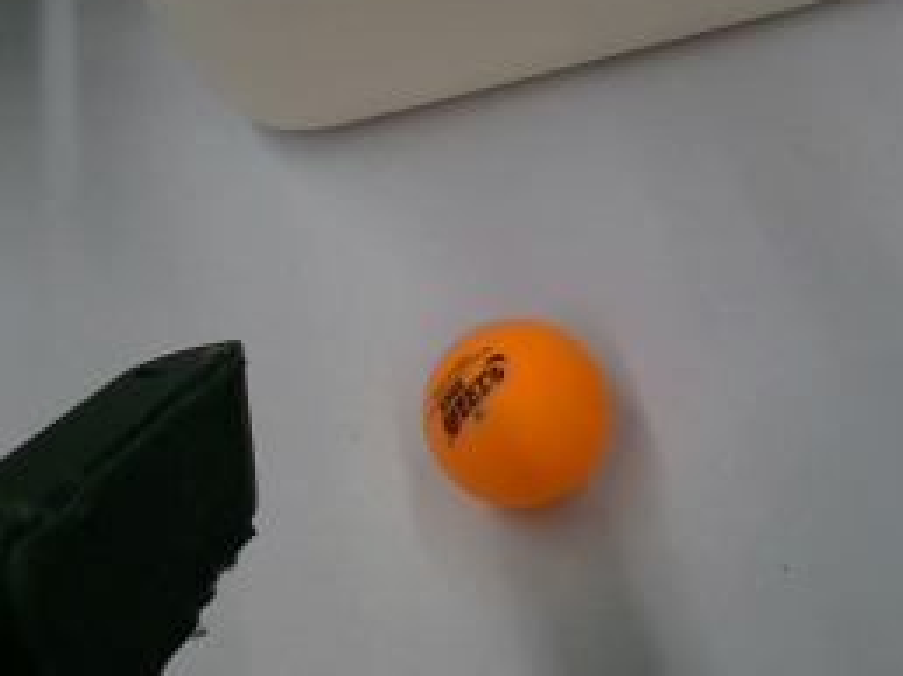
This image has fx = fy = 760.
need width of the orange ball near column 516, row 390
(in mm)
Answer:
37mm
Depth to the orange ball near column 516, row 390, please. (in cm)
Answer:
15.1cm
